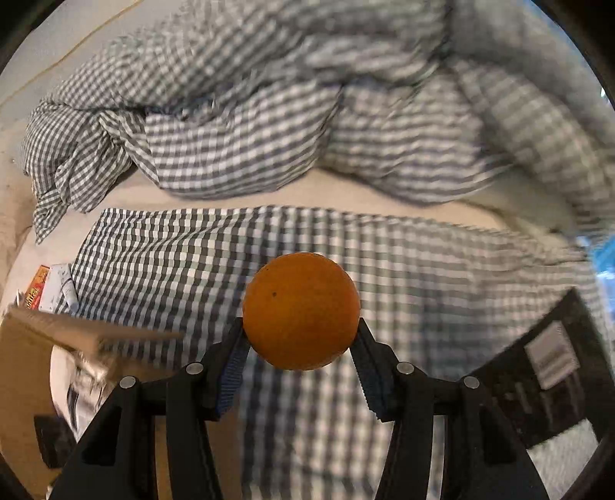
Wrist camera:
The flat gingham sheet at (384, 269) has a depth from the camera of 0.258 m.
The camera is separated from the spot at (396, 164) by 0.256 m.
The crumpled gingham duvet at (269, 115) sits 0.234 m from the camera.
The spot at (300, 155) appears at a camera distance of 0.274 m.
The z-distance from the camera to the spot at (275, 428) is 0.178 m.
